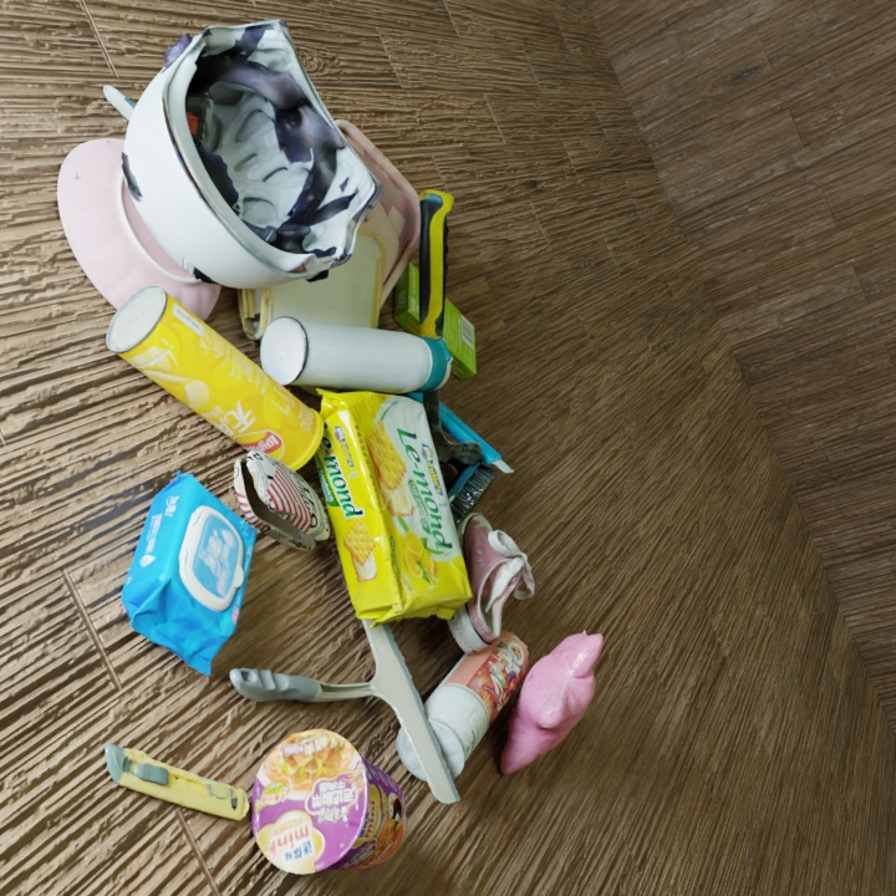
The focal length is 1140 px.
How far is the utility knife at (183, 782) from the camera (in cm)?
86.8
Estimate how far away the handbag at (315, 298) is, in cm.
118.7
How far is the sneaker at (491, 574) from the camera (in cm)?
129.0
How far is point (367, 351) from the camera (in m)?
1.14
